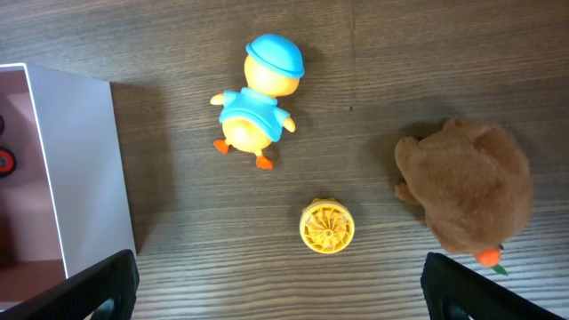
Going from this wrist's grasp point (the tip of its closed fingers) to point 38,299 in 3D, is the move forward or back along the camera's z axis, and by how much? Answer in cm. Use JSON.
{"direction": "back", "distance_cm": 3.2}

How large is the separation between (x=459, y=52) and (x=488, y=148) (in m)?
0.114

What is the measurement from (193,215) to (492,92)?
320mm

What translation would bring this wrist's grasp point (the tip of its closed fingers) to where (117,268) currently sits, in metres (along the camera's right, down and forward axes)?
(-0.047, -0.003, -0.012)

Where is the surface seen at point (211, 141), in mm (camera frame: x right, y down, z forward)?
(-72, -18, 294)

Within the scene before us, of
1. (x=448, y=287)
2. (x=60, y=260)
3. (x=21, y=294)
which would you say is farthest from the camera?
(x=60, y=260)

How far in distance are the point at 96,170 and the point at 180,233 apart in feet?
0.338

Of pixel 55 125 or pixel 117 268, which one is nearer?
pixel 117 268

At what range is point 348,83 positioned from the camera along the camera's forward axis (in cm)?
27.9

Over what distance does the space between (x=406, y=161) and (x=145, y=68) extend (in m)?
0.266

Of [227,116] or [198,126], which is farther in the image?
[198,126]

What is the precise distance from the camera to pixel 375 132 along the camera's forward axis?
282 mm

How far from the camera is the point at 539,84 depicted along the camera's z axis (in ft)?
0.877

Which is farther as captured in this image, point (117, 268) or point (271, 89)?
point (271, 89)

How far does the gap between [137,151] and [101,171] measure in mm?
42

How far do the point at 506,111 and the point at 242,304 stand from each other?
0.330m

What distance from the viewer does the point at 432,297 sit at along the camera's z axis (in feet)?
0.291

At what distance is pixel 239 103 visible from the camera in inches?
9.76

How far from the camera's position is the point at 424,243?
292mm

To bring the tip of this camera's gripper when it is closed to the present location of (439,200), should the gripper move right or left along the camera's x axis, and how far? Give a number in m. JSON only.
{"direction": "right", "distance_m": 0.120}

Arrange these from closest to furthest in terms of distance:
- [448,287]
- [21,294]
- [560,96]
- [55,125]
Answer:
[448,287] → [55,125] → [21,294] → [560,96]

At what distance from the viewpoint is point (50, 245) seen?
31.8 cm

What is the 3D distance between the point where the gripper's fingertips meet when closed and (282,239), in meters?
0.212

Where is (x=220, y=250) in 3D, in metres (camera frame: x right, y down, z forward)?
(-0.065, 0.097, 0.307)

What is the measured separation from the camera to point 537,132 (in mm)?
272

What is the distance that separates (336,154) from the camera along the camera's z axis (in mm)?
287

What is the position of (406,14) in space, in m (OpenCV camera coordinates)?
(0.117, -0.135, 0.268)
